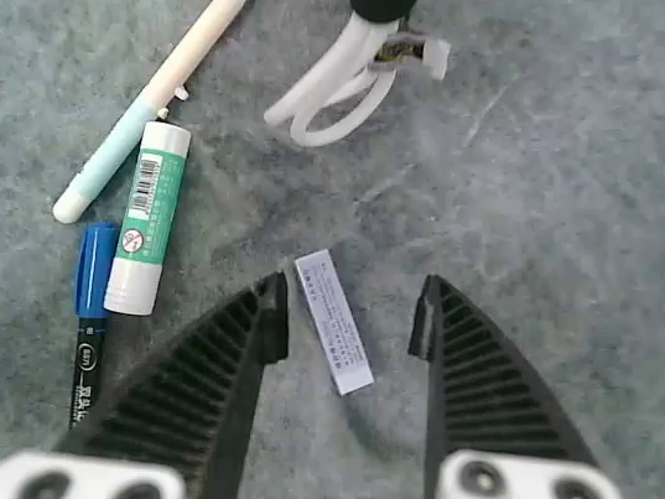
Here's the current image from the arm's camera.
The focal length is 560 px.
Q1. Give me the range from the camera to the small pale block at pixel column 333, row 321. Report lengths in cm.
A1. roughly 25cm

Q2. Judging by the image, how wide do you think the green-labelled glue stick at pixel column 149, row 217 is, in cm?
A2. roughly 2cm

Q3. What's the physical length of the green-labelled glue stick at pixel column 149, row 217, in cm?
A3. roughly 8cm

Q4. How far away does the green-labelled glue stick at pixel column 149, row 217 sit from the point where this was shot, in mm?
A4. roughly 243mm

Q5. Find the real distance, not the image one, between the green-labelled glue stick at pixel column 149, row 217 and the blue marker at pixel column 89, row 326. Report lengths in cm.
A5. roughly 5cm

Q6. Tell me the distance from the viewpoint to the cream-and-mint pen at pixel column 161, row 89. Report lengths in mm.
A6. roughly 264mm

